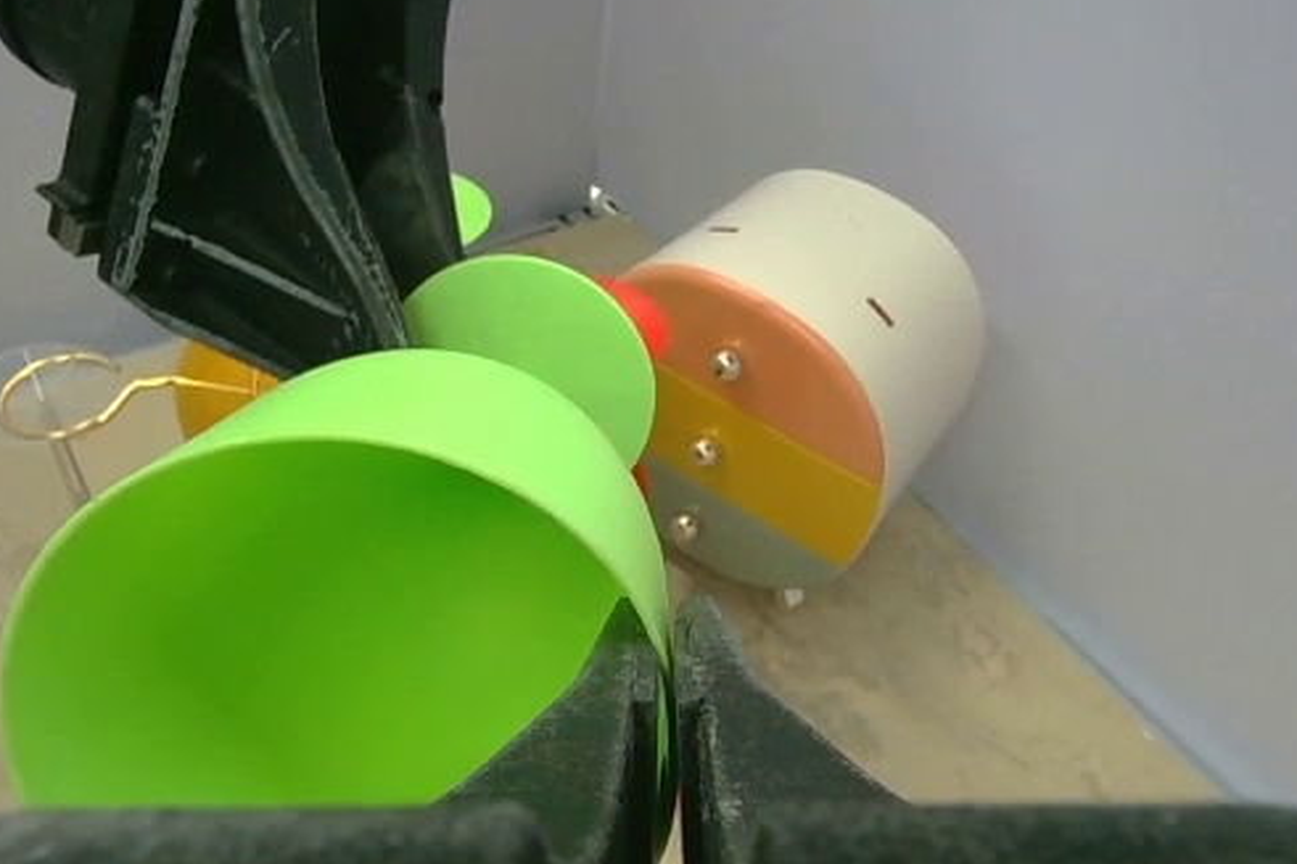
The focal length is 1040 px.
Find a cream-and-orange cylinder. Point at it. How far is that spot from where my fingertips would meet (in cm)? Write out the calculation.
Where the fingertips would meet: at (667, 610), depth ≈ 15.0 cm
Cream-and-orange cylinder: at (820, 365), depth ≈ 59.6 cm
Ahead = object depth − fingertip depth = 59.6 − 15.0 = 44.6 cm
Right of the fingertips ≈ 8.4 cm
Down from the fingertips ≈ -9.3 cm
Distance = √(ahead² + right² + down²) = √(44.6² + 8.4² + (-9.3)²) = 46.3 cm
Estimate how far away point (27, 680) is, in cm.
12.4
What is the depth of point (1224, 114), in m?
0.574
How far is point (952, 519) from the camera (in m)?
0.861
